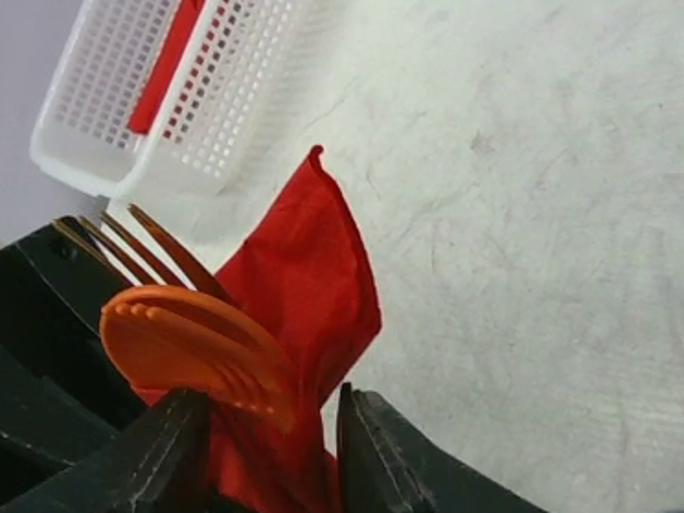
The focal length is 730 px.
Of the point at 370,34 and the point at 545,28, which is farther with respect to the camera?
the point at 370,34

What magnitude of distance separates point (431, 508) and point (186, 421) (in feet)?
0.175

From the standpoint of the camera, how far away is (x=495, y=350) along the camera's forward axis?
0.413m

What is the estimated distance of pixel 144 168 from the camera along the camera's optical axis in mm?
557

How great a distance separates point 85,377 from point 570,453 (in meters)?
0.264

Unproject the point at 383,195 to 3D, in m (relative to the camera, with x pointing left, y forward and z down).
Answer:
(-0.028, 0.512, -0.041)

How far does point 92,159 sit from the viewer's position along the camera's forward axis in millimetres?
750

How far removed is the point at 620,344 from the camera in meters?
0.368

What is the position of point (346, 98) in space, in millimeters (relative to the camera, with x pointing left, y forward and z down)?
(-3, 576, -123)

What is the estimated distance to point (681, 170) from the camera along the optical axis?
14.85 inches

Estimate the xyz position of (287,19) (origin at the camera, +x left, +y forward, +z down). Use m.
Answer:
(0.049, 0.646, -0.207)

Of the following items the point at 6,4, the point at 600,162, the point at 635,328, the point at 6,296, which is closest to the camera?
the point at 6,296

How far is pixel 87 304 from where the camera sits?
0.188m

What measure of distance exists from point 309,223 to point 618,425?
0.264 meters

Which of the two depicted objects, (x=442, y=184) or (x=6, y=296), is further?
(x=442, y=184)

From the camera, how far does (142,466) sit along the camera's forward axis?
0.309ft

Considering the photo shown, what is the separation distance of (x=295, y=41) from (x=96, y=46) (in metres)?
0.240

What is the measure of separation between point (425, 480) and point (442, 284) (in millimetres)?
366

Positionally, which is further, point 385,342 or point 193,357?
point 385,342

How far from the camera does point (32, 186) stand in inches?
30.19

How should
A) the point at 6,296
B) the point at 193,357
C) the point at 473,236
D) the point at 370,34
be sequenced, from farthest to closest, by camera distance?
the point at 370,34
the point at 473,236
the point at 6,296
the point at 193,357

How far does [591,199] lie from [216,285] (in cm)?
30.1

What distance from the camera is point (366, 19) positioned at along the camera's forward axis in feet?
1.938
